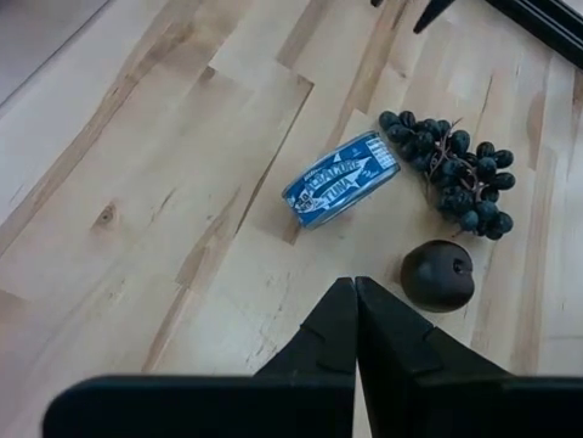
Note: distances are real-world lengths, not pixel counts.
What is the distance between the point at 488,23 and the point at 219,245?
0.46 meters

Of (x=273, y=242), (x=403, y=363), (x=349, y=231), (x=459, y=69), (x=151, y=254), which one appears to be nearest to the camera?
(x=403, y=363)

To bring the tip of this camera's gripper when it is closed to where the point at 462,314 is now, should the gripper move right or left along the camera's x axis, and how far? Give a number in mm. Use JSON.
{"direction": "right", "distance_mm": 132}

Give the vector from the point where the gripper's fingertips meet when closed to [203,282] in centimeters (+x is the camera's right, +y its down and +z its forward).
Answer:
(-7.9, 2.5, 17.3)

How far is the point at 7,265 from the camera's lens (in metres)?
0.25

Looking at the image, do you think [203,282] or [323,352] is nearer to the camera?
[323,352]

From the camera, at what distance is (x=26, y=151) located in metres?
0.28

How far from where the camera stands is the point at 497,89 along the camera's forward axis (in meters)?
0.45

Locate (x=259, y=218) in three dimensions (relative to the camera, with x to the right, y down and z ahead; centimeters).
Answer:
(-2.5, 0.0, 31.0)

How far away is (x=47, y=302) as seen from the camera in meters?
0.25

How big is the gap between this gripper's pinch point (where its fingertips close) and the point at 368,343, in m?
0.03

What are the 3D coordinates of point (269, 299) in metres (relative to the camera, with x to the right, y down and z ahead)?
(-0.016, 0.059, 0.291)

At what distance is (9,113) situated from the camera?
0.921 feet

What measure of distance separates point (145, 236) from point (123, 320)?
0.189 ft

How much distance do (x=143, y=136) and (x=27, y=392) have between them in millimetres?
180

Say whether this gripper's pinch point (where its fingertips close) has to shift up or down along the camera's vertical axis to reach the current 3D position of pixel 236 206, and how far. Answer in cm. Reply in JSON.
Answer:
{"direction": "up", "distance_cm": 3.0}

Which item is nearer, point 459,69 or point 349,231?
point 349,231

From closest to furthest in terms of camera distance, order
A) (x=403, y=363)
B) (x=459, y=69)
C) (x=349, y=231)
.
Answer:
(x=403, y=363)
(x=349, y=231)
(x=459, y=69)

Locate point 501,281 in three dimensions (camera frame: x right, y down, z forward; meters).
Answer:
(0.200, 0.060, 0.360)

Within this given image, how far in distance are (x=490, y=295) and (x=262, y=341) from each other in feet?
0.71

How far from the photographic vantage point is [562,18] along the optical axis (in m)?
0.52

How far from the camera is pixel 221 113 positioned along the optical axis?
330 millimetres

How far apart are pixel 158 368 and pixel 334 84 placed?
0.933 feet

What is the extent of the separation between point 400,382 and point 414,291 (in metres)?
0.25

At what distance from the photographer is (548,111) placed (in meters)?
0.47

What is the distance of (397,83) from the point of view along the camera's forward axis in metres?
0.40

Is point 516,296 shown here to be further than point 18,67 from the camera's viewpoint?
Yes
